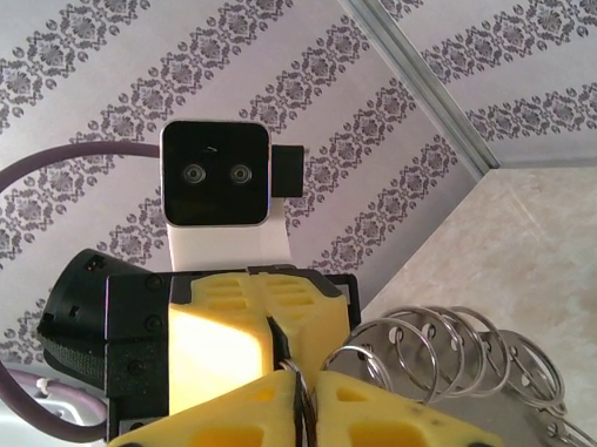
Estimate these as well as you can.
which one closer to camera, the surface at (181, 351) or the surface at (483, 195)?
surface at (181, 351)
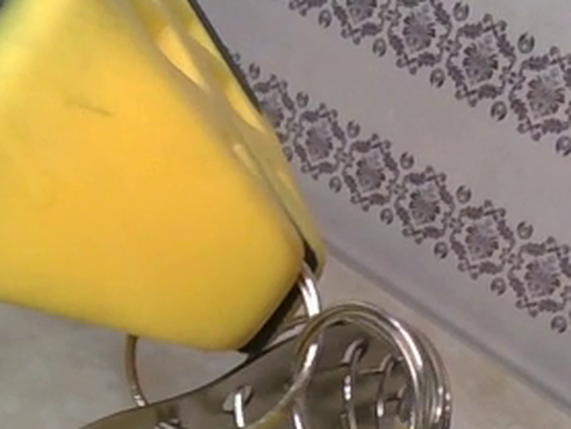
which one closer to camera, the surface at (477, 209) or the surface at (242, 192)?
surface at (242, 192)
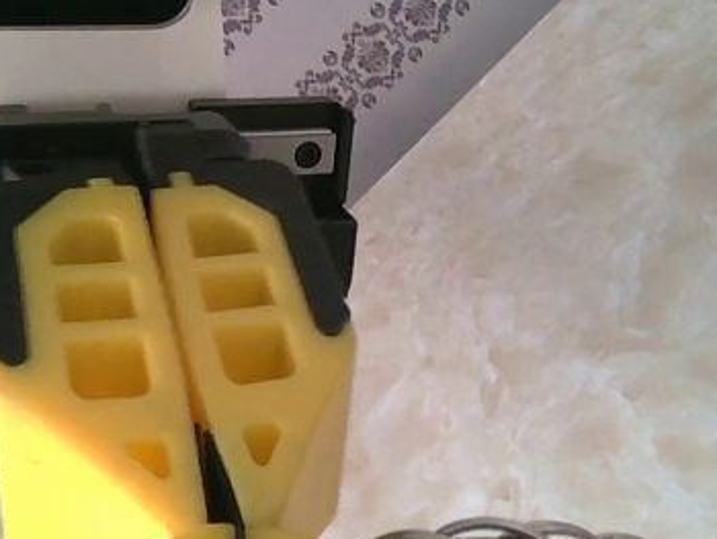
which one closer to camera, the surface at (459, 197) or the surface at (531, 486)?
surface at (531, 486)
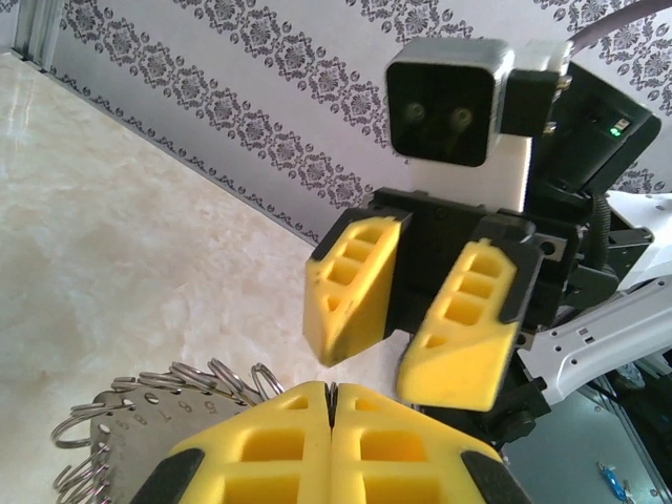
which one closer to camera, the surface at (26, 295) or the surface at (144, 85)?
surface at (26, 295)
